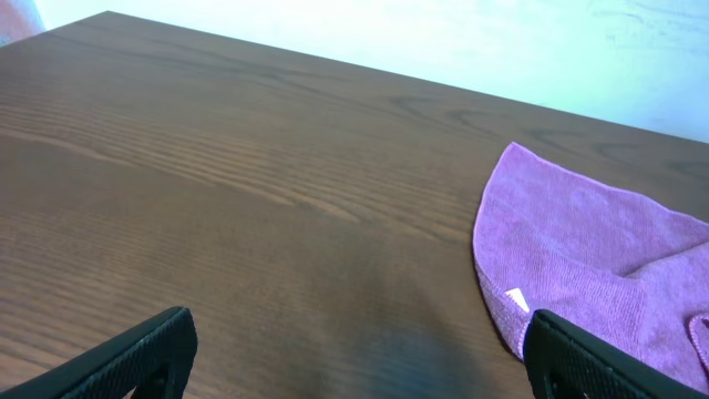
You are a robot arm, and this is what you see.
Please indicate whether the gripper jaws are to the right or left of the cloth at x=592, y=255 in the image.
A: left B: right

A

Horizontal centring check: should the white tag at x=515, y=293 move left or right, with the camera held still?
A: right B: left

B

